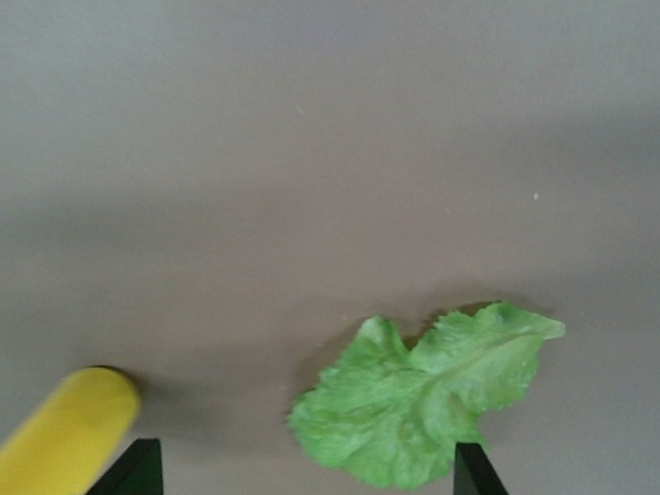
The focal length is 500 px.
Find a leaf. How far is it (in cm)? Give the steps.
Position in the image: (386, 412)
Edge pixels: (362, 326), (477, 425)
Size in pixels = √((477 − 362)² + (425 − 326)²) = 152 px
Actual size ≈ 8.7 cm
Distance = focal length × actual size / size in pixels = 500 × 8.7 / 152 = 28.6 cm
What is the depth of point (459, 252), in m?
0.27
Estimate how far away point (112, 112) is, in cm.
24.7
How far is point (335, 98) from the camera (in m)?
0.24
